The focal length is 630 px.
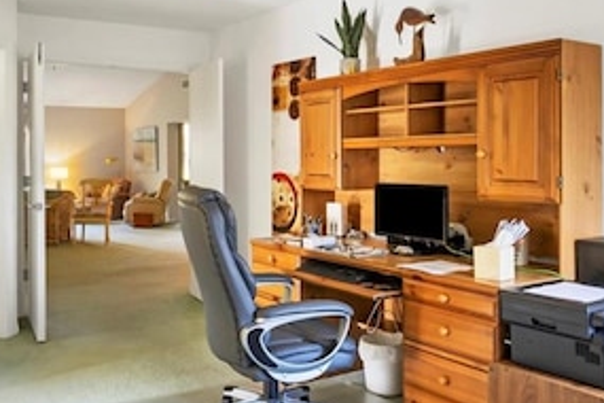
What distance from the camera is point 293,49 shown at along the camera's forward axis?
16.1ft

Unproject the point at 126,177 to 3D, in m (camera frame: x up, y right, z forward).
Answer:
(0.51, -3.68, 12.71)

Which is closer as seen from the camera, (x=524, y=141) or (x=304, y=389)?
(x=524, y=141)

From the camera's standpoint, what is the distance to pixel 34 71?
441 cm

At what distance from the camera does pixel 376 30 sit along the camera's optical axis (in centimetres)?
417

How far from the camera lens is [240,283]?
275 centimetres

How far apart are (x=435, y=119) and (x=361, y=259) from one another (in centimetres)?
95

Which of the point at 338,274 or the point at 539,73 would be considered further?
the point at 338,274

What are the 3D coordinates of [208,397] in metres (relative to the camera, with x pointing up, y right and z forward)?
(-1.07, -0.53, 3.51)

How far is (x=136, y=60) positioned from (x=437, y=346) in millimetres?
3814

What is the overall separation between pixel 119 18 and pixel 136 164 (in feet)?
24.8

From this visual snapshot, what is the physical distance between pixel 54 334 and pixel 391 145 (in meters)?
2.85

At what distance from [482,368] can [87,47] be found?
4100 millimetres

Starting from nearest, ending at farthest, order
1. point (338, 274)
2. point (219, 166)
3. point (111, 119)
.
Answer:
point (338, 274) < point (219, 166) < point (111, 119)

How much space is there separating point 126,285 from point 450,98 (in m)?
4.04

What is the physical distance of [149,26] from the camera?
556 cm

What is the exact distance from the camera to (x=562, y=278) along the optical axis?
3.03 m

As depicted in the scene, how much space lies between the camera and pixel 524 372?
8.58 feet

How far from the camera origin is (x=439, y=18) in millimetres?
3762

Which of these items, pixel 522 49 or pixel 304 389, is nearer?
pixel 522 49

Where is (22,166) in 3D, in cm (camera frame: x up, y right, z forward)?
(27, -220, 467)

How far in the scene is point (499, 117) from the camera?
313 cm

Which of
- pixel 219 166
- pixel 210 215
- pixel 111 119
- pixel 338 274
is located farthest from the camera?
pixel 111 119
